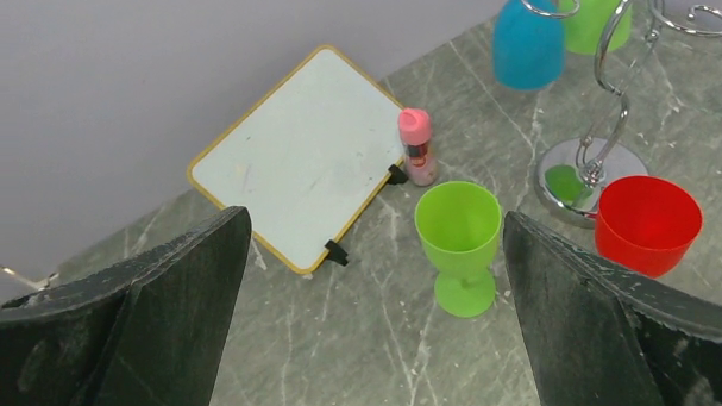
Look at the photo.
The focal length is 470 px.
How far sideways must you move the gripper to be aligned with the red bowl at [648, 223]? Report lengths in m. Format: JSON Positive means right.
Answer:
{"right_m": 0.270}
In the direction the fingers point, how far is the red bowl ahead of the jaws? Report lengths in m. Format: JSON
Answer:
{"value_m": 0.176}
